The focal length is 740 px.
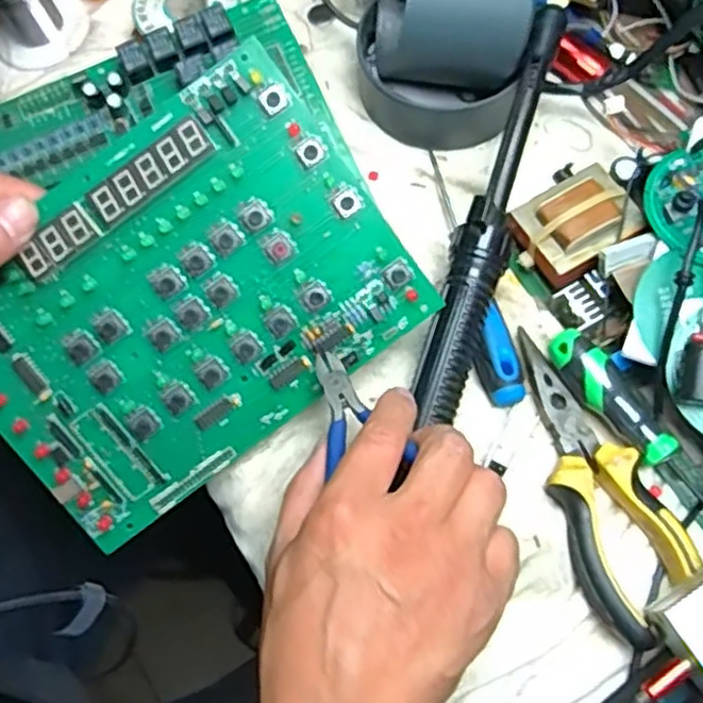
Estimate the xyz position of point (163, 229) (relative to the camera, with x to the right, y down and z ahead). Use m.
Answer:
(-0.092, -0.060, 0.359)

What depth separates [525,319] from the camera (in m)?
0.409

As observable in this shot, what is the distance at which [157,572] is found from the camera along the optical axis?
982 mm

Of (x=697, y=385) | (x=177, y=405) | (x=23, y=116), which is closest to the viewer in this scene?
(x=697, y=385)

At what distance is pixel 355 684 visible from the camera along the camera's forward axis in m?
0.275

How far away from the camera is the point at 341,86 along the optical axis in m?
0.478

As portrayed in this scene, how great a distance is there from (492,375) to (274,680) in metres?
0.184

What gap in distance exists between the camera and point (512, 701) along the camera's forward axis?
340 millimetres

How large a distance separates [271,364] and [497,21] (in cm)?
21.9

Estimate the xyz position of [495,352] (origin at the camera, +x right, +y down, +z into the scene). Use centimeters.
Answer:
(7.5, 0.0, 38.9)

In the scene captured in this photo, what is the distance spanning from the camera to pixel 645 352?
36.5 cm

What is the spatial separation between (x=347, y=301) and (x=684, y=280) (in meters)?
0.160

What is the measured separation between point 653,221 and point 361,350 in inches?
6.42

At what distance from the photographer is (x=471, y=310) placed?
38.0cm

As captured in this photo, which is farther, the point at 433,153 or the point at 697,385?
the point at 433,153

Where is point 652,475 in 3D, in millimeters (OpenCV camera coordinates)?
(151, 62, 378)

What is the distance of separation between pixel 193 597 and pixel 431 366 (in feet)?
2.363

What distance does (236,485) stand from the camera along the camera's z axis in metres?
0.395

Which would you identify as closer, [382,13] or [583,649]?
[583,649]

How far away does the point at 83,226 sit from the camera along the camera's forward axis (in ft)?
1.148

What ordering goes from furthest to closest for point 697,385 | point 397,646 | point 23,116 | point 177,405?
1. point 23,116
2. point 177,405
3. point 697,385
4. point 397,646

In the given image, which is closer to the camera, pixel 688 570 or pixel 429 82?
pixel 688 570

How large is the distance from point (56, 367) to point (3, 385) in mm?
28
